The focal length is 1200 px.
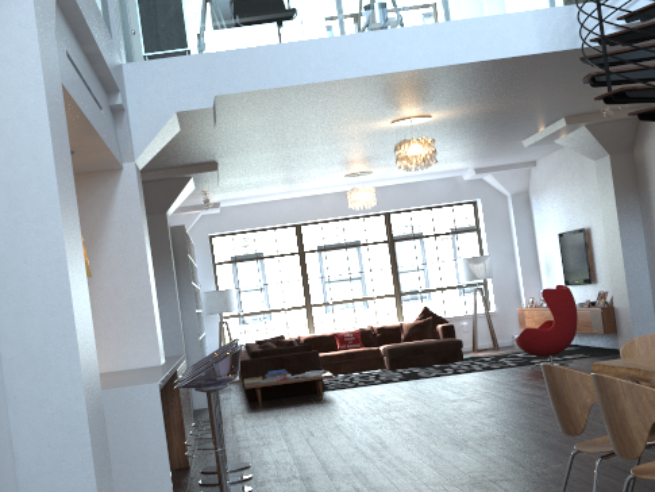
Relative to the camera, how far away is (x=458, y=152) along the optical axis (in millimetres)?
16917

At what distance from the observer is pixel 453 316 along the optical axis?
67.9 ft

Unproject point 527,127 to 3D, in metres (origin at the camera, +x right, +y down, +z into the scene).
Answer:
(2.46, -1.45, 15.19)

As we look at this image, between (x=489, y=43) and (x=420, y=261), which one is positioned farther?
(x=420, y=261)

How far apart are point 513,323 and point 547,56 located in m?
11.0

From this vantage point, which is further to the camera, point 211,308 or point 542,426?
point 211,308

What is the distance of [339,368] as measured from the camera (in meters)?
18.8

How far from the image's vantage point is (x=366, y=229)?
829 inches

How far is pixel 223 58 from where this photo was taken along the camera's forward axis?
987 cm

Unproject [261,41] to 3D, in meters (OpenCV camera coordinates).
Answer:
(-0.55, -1.68, 9.95)

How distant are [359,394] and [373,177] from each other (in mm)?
5123

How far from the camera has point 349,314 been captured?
20963mm

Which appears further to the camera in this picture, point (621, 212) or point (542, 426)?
point (621, 212)

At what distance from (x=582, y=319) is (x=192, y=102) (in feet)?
28.4

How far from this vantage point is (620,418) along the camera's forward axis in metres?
4.36

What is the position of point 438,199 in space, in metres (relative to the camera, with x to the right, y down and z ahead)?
(1.88, -0.79, 20.82)

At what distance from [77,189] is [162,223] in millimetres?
5222

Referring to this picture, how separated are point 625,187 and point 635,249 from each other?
2.58 ft

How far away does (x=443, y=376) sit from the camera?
15.9 m

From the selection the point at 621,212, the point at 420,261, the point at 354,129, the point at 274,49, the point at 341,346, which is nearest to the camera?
the point at 274,49

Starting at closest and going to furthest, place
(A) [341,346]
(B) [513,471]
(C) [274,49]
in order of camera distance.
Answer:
(B) [513,471]
(C) [274,49]
(A) [341,346]

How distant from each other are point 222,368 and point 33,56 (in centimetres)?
311

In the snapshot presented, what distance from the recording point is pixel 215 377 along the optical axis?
7.26m
